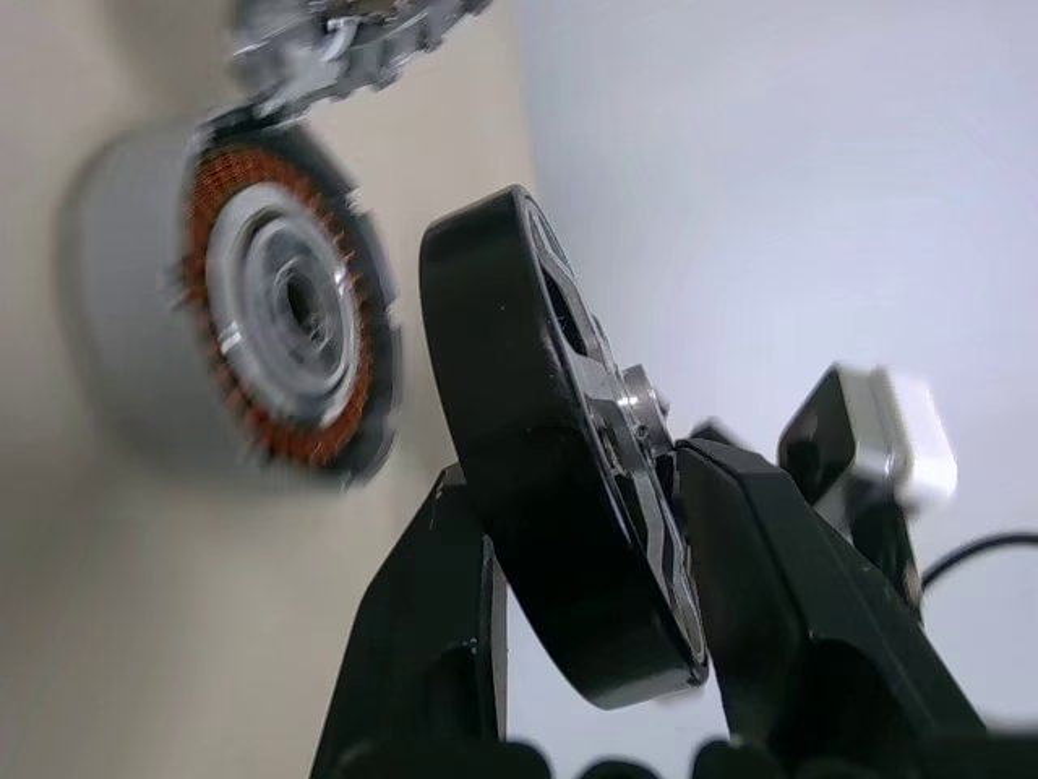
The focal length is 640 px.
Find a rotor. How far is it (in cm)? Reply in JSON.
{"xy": [560, 471], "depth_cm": 7.0}
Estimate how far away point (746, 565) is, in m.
0.069
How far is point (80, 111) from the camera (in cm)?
12.4
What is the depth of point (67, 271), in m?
0.117
